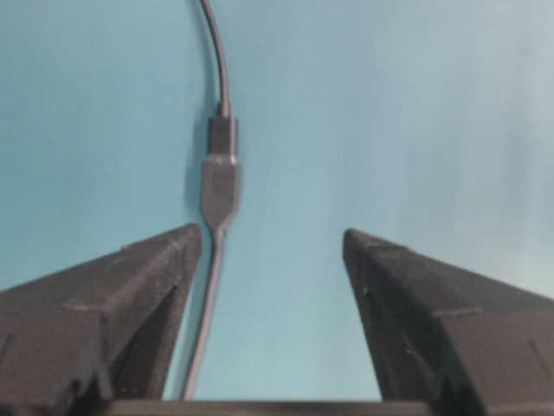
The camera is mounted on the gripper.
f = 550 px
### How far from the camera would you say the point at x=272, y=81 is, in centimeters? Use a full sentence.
The point at x=272, y=81 appears at a camera distance of 26.6 centimeters.

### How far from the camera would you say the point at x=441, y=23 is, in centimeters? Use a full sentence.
The point at x=441, y=23 appears at a camera distance of 28.1 centimeters.

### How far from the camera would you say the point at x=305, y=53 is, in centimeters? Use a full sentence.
The point at x=305, y=53 appears at a camera distance of 26.8 centimeters.

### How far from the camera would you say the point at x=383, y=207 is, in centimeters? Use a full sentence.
The point at x=383, y=207 appears at a camera distance of 28.0 centimeters.

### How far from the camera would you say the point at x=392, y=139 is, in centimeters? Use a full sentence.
The point at x=392, y=139 appears at a camera distance of 28.0 centimeters.

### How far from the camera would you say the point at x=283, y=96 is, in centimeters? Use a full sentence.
The point at x=283, y=96 appears at a camera distance of 26.7 centimeters.

